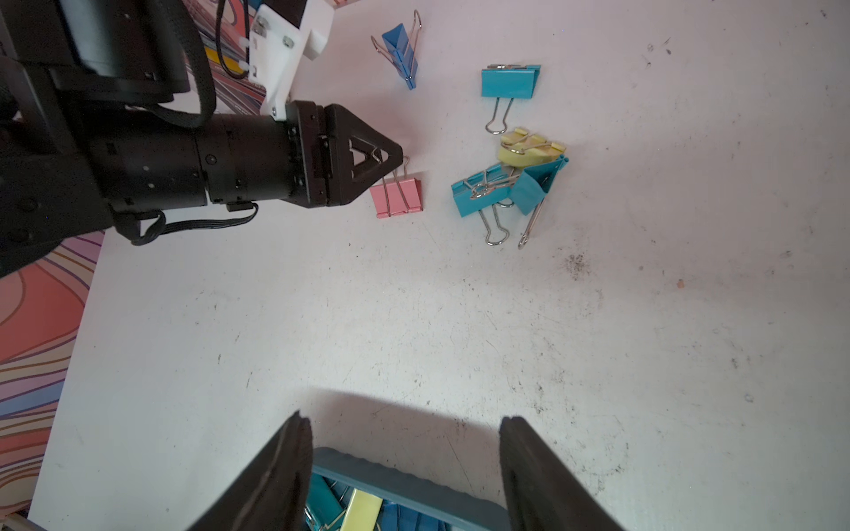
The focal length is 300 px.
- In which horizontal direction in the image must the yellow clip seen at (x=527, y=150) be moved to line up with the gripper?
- Left.
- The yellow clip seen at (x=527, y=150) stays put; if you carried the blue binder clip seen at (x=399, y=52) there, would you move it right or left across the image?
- Right.
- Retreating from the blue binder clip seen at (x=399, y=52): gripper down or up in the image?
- Down.
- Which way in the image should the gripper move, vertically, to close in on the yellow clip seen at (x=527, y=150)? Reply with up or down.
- Up.
